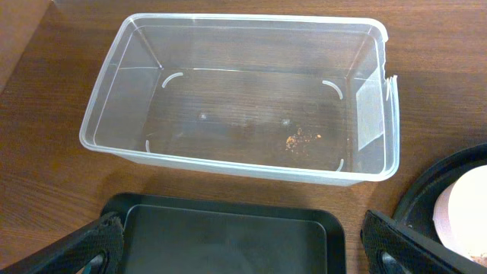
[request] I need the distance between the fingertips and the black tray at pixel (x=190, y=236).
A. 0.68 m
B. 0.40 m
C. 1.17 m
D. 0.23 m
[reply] D.
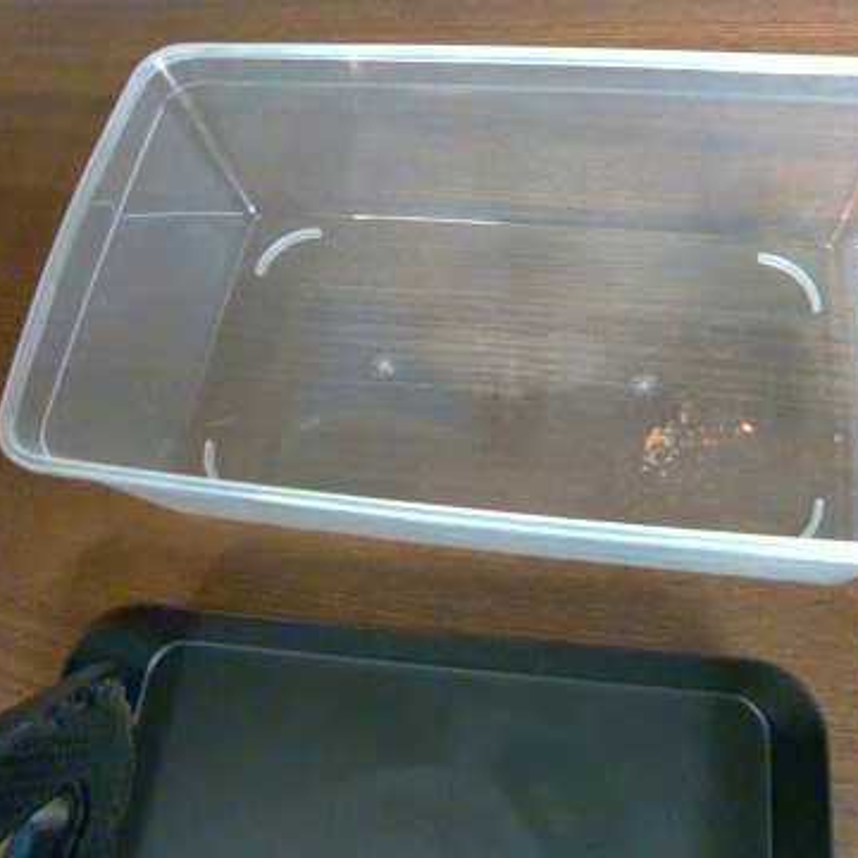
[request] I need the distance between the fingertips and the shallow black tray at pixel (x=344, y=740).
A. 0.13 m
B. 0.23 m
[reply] B.
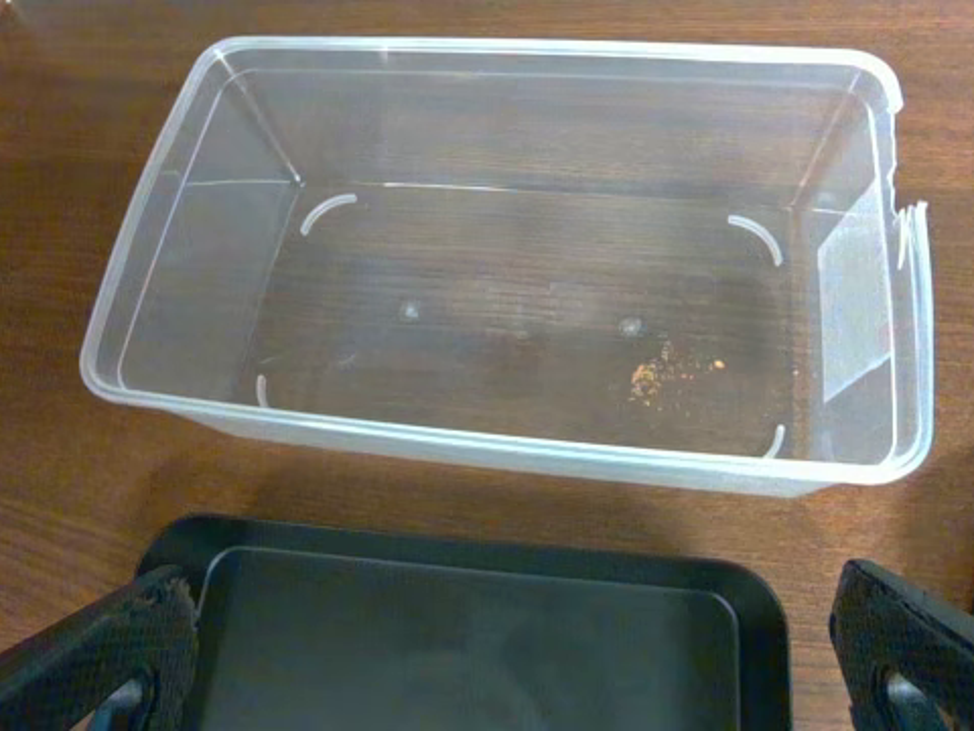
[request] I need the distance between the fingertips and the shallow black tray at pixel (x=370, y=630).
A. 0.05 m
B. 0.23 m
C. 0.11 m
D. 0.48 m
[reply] B.
